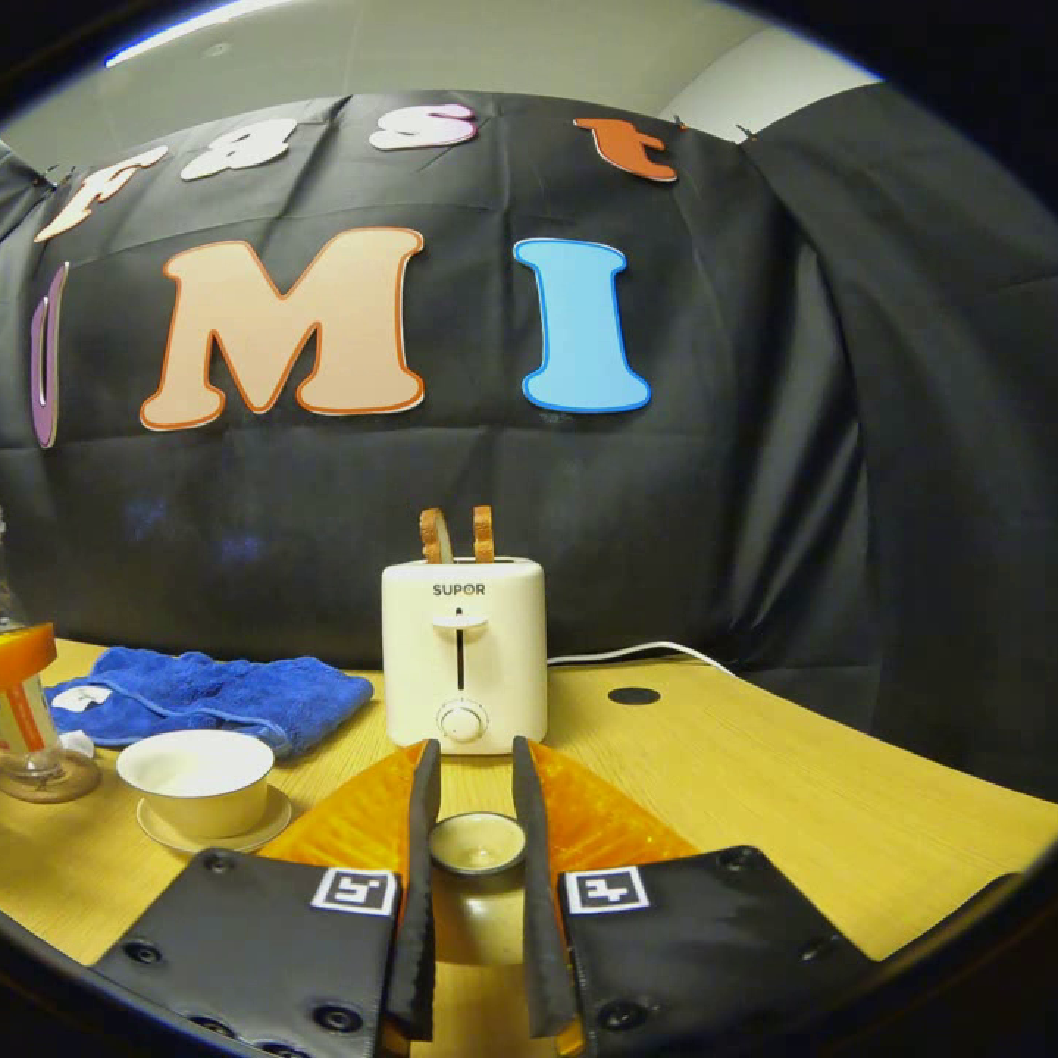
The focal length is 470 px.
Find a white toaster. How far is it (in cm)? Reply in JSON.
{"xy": [463, 607], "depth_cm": 33.6}
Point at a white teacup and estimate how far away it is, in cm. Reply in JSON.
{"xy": [196, 773], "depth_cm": 20.0}
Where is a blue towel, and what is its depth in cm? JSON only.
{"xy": [281, 700], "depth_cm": 36.3}
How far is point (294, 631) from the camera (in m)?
0.58
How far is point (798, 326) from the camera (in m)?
0.55
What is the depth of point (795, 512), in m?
0.56
